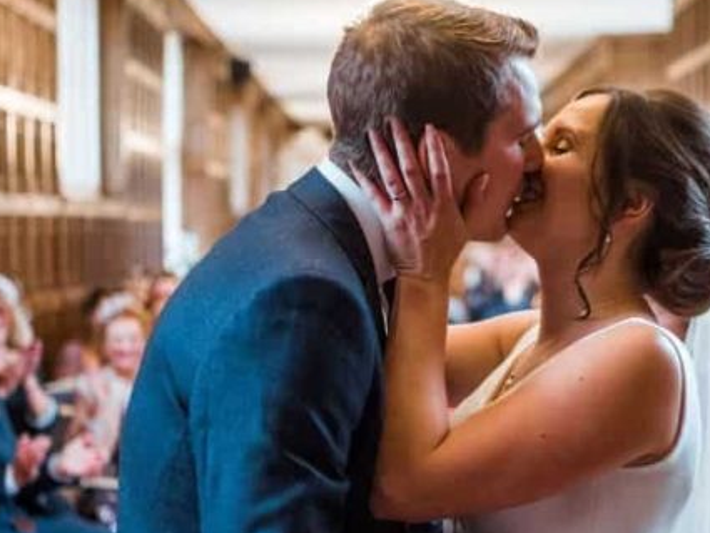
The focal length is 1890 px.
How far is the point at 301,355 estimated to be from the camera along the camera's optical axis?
200cm

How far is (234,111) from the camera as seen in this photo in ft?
78.4

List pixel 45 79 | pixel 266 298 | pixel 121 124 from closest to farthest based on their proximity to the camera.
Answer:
pixel 266 298 → pixel 45 79 → pixel 121 124

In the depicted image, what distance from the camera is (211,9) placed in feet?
57.8

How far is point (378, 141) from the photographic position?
2.10 m

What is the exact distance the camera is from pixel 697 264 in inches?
90.6

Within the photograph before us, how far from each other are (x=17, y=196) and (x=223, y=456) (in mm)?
7949

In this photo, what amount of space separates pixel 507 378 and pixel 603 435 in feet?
0.96

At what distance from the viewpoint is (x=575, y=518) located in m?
2.22

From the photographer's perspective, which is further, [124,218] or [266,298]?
[124,218]

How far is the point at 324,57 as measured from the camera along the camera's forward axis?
23034mm

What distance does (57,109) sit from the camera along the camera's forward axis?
10960 mm

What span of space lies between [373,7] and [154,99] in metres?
13.0

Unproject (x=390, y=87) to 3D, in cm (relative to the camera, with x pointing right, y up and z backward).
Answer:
(4, 20, -208)

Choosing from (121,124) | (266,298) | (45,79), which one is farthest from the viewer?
(121,124)

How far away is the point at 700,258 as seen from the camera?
90.4 inches

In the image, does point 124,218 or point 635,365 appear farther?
point 124,218

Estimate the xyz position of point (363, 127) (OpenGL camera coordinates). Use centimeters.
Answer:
(1, 15, -211)

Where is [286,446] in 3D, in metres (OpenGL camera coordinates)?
(-0.07, -0.19, -1.98)

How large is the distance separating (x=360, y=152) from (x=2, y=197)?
746 cm

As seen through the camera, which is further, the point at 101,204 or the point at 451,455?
the point at 101,204

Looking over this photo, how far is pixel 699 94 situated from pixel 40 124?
17.4 feet

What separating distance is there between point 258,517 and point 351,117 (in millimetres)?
461
